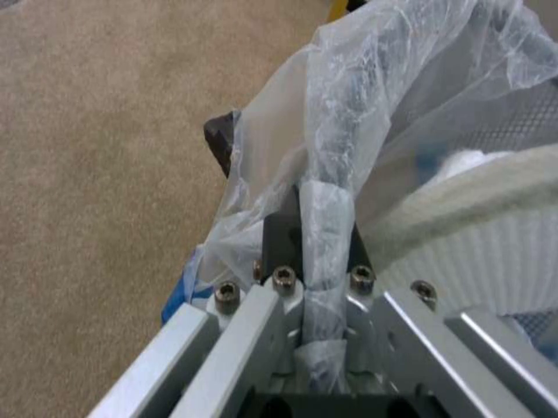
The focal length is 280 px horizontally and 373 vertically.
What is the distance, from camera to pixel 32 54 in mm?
463

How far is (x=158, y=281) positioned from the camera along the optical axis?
355 millimetres

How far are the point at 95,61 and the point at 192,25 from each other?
23.1cm

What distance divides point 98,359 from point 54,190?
0.611 feet

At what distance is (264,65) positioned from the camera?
66.3 cm

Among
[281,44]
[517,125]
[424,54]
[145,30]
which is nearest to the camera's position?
[424,54]

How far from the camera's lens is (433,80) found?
5.56 inches

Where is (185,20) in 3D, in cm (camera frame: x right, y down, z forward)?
(-21.4, -33.1, 65.0)

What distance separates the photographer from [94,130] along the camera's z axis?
1.414 feet

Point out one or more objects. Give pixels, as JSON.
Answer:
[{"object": "whitish plastic liner", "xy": [360, 98]}]

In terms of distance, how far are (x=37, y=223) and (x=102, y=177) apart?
85mm

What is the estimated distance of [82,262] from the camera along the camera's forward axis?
338 millimetres

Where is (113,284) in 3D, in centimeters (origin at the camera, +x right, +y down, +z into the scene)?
(-19.8, 6.7, 33.8)

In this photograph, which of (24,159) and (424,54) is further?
(24,159)

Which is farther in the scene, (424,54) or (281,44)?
(281,44)

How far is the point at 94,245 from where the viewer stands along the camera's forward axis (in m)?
0.351

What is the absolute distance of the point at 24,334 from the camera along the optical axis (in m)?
0.289

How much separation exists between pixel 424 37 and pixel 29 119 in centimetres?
51.2
